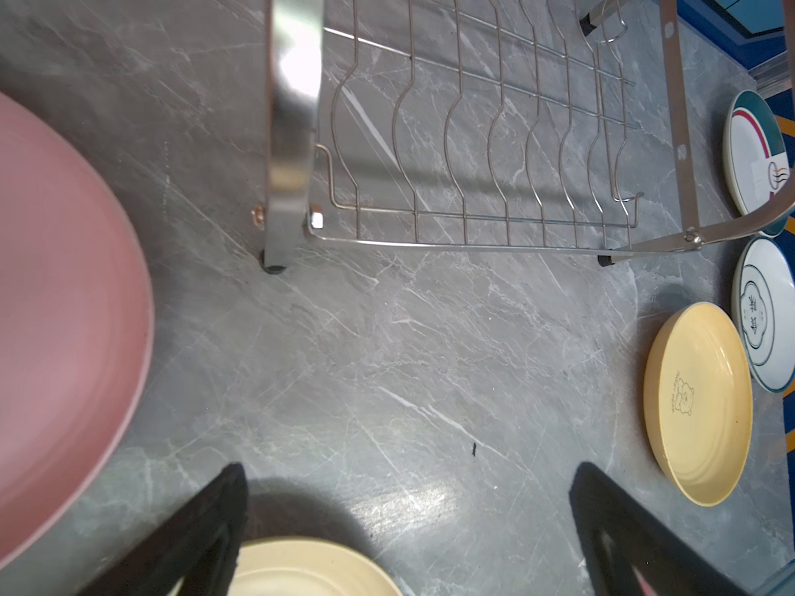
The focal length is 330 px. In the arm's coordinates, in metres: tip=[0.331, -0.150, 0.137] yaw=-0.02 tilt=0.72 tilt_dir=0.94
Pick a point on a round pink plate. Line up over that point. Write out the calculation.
Round pink plate: pixel (25, 310)
Going straight down, the gripper lands at: (316, 403)
Error right in the image ≈ -0.131 m
Error up in the image ≈ 0.050 m
Image right, in the arm's axes = (cos(yaw), sin(yaw)) = (cos(-0.02), sin(-0.02)) = (1.000, -0.020)
Image up, in the arm's axes = (-sin(yaw), cos(yaw)) = (0.020, 1.000)
Move = error right × image right + error up × image up = -0.131 × (1.000, -0.020) + 0.050 × (0.020, 1.000) = (-0.130, 0.053) m
New position = tip + move = (0.331, -0.150) + (-0.130, 0.053) = (0.201, -0.097) m
Length of the move = √((-0.130)² + 0.053²) = 0.140 m
Lined up before moving (within 0.02 m)? 0.140 ≥ 0.02, so no
